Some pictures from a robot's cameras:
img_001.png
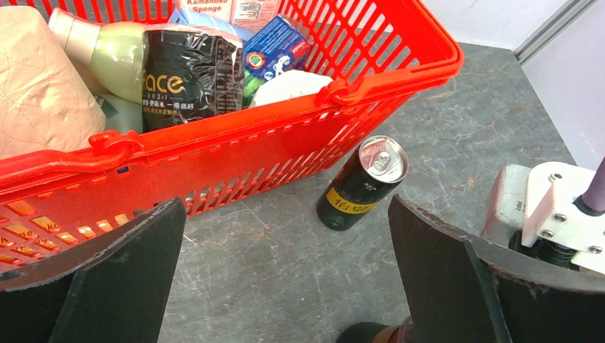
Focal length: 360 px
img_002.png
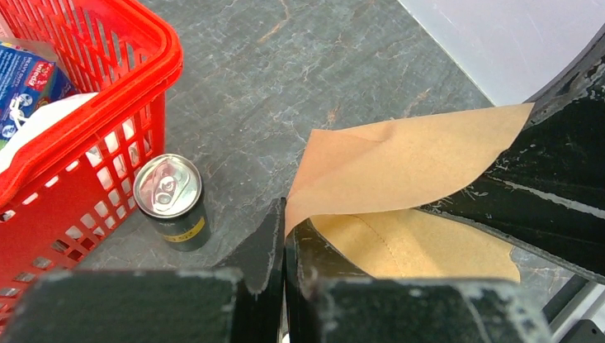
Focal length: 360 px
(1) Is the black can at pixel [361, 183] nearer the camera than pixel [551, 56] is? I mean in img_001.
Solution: Yes.
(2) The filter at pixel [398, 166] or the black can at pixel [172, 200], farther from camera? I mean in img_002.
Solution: The black can.
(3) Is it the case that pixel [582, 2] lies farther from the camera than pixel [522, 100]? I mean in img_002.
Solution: No.
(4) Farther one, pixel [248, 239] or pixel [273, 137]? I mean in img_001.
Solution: Pixel [248, 239].
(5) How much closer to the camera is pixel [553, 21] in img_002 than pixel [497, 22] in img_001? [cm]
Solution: 22.6 cm.
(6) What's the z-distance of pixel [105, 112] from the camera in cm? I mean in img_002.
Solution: 20.0 cm.
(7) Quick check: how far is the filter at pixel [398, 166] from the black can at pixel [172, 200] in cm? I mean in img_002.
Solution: 21.2 cm.
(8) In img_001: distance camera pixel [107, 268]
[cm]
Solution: 8.5 cm.
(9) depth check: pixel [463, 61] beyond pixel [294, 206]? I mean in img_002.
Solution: Yes.
